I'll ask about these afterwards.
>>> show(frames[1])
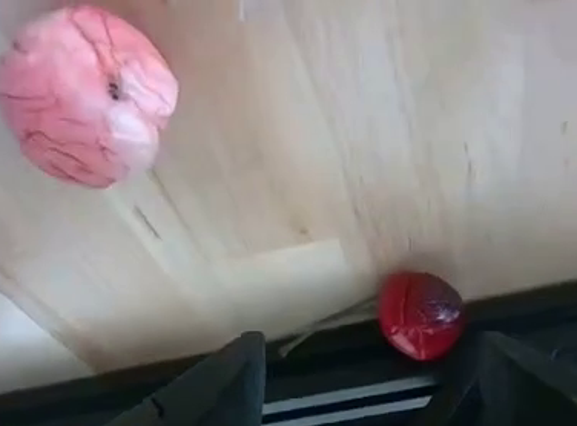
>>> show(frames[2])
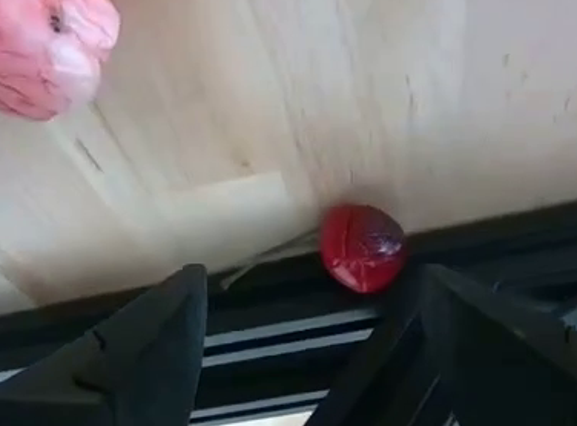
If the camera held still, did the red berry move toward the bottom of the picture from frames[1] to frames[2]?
no
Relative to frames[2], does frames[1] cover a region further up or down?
up
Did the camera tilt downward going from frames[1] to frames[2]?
yes
